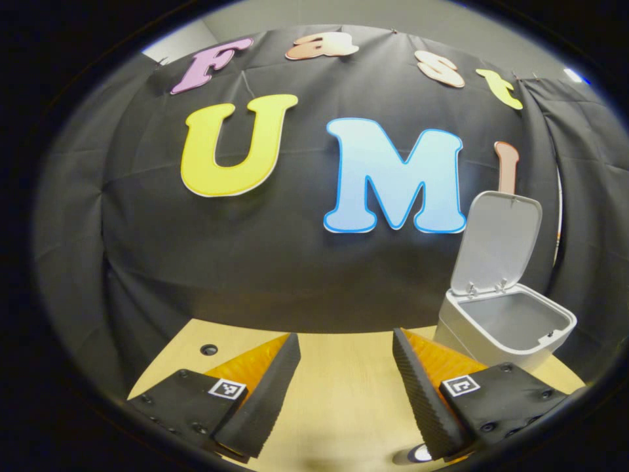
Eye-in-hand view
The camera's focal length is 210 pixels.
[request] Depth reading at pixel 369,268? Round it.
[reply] 51cm
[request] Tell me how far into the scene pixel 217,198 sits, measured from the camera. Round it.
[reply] 49cm
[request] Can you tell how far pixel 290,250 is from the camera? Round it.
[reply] 51cm
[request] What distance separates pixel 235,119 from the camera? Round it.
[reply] 46cm
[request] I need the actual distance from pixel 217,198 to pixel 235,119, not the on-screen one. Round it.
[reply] 25cm
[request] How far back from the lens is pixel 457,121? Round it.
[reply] 44cm
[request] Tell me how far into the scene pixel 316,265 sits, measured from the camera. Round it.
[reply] 52cm
